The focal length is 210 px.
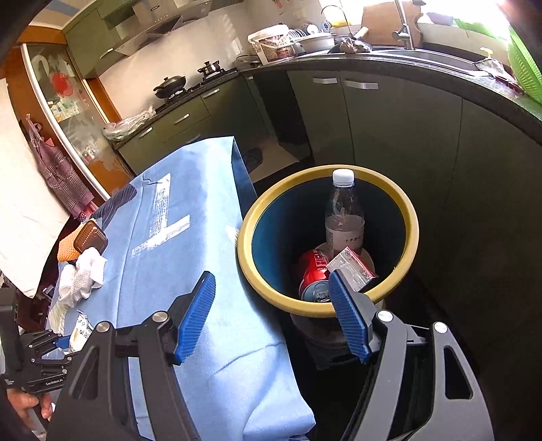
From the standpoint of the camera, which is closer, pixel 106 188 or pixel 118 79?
pixel 106 188

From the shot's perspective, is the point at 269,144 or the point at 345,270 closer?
the point at 345,270

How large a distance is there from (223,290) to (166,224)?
0.510 ft

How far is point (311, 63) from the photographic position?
0.59 metres

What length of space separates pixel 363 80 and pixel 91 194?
1.62 m

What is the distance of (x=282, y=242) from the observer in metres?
0.35

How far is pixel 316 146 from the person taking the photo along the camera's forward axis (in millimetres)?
1032

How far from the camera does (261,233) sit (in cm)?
31.4

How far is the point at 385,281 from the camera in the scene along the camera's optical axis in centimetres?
17.7

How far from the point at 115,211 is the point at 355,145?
79.1cm

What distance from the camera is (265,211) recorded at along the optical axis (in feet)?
1.05

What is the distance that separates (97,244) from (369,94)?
744mm

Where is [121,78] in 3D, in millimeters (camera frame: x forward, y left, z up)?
(1382, 1569, 1537)

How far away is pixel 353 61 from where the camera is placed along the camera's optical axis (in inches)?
15.84

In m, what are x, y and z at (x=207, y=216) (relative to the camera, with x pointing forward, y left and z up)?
(0.268, 0.081, 0.009)

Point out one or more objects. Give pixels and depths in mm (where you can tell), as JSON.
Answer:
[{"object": "clear bottle", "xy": [344, 217]}, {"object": "yellow-rimmed bin", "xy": [412, 230], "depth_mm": 197}, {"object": "small carton", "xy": [352, 268], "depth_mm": 233}, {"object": "red can", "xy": [313, 275], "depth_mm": 262}]

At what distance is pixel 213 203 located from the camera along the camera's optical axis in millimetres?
295

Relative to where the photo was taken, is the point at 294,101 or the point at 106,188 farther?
the point at 106,188
